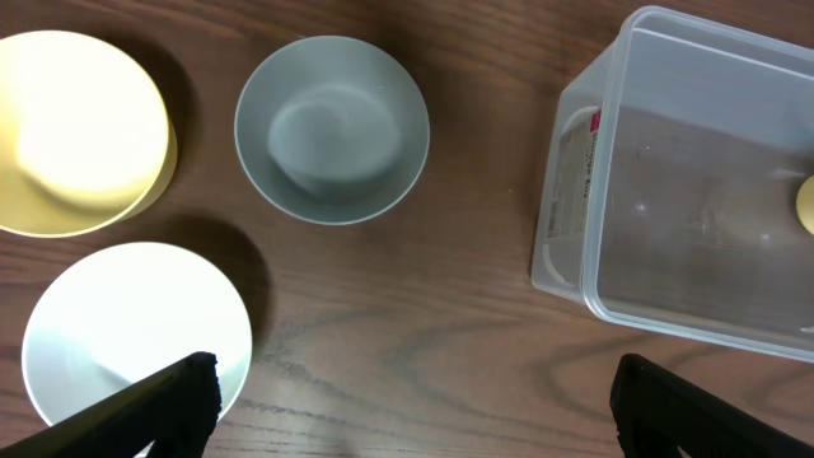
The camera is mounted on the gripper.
To slip past the container at (674, 246) without contact, should the gripper travel along the left or right part of the frame?

Left

Which half of the photo would a careless crop have to discard to lose the part of the container at (674, 246), right or left?

Right

